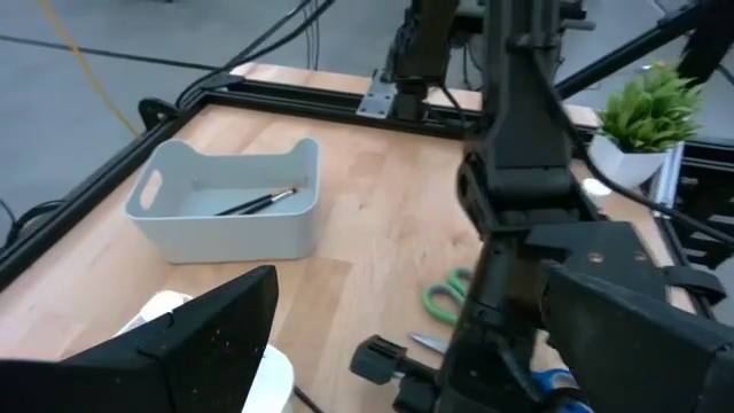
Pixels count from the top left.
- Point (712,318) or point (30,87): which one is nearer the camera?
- Point (712,318)
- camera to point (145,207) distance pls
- 41.8 centimeters
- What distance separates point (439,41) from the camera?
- 50.5 centimeters
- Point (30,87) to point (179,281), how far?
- 301.2 centimeters
